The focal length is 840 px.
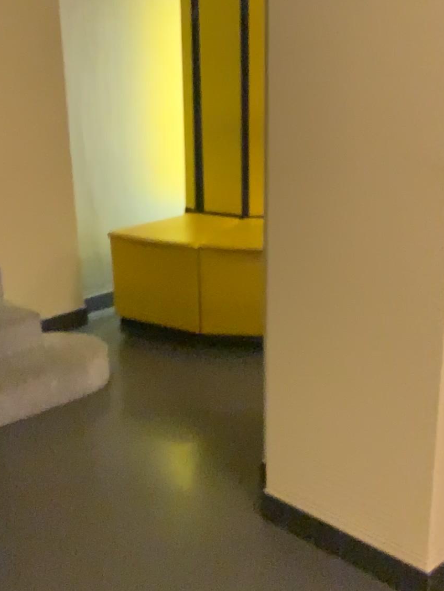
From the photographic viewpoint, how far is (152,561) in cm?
231

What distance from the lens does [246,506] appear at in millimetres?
2579

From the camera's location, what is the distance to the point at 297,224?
2.17m

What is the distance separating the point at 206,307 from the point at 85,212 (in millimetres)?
883

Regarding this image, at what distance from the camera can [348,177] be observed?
2036 mm

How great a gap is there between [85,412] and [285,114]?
63.5 inches

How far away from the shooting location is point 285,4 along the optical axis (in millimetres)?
2066

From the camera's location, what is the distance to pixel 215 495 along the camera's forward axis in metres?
2.65

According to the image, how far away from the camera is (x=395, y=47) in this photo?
1860mm

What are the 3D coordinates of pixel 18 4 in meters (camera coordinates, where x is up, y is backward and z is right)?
(1.27, -3.71, -0.89)

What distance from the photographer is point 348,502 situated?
2.27 metres

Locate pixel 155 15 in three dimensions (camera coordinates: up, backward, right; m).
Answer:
(1.41, -4.32, -0.34)

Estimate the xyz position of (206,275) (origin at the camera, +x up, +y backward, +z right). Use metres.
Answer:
(0.09, -3.84, -0.07)

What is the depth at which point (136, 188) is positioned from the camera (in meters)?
4.57
